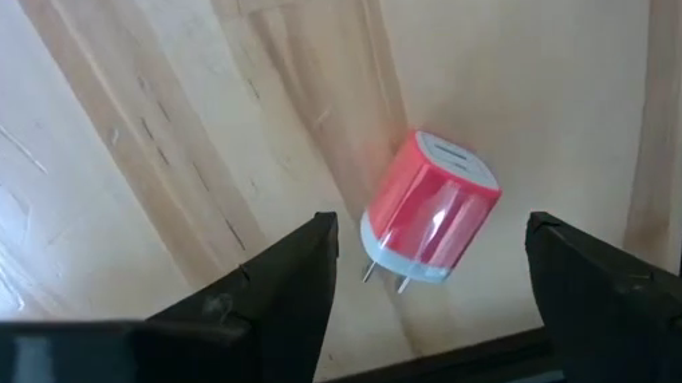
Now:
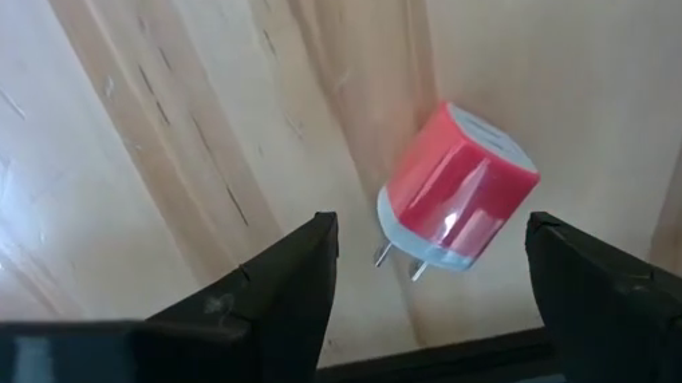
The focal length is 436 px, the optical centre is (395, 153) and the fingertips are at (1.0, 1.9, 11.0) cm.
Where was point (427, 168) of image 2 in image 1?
[399, 192]
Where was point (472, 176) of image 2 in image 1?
[439, 196]
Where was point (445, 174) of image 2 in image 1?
[414, 197]
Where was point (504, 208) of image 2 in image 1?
[471, 223]
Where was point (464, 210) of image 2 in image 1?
[437, 228]
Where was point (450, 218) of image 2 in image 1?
[424, 236]
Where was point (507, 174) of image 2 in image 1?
[470, 193]
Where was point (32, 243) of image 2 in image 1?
[52, 281]
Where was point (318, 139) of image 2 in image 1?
[304, 172]
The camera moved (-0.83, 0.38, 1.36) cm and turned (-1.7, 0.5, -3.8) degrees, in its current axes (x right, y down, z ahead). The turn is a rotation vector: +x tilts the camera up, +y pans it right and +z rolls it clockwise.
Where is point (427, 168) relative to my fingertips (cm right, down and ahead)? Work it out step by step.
Match in image 1: (399, 192)
Lens distortion: small
With the camera's turn undone = (399, 192) rotated by (1.7, -0.5, 3.8) degrees = (393, 179)
Parallax in x = 393 - 427 = -34 px
Pixels from centre = 393 - 395 = -2 px
Depth = (focal length × move right - pixels from centre × move ahead) / parallax = (436 × (-0.83) - (-2) × 1.36) / (-34) = (-361.88 - (-2.72)) / (-34) = -359.16 / (-34) = 10.6 cm
Right of the camera = (x - centre x) × depth / focal length = (427 - 395) × 10.6 / 436 = 0.8 cm
Down from the camera = (y - centre y) × depth / focal length = (168 - 153) × 10.6 / 436 = 0.4 cm
Offset = (right, down, depth) - fingertips = (0.8, 0.4, 10.6) - (1.0, 1.9, 11.0) = (-0.2, -1.5, -0.4) cm
Would the fingertips close on that exact spot? maybe
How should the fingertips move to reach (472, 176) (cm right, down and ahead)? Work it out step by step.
Match in image 1: (439, 196)
Lens distortion: small
With the camera's turn undone = (439, 196) rotated by (1.7, -0.5, 3.8) degrees = (433, 186)
Parallax in x = 433 - 472 = -39 px
Pixels from centre = 433 - 395 = 38 px
Depth = (focal length × move right - pixels from centre × move ahead) / parallax = (436 × (-0.83) - 38 × 1.36) / (-39) = (-361.88 - 51.68) / (-39) = -413.56 / (-39) = 10.6 cm
Right of the camera = (x - centre x) × depth / focal length = (472 - 395) × 10.6 / 436 = 1.9 cm
Down from the camera = (y - centre y) × depth / focal length = (176 - 153) × 10.6 / 436 = 0.6 cm
Offset = (right, down, depth) - fingertips = (1.9, 0.6, 10.6) - (1.0, 1.9, 11.0) = (0.9, -1.3, -0.4) cm
Would the fingertips close on that exact spot? maybe
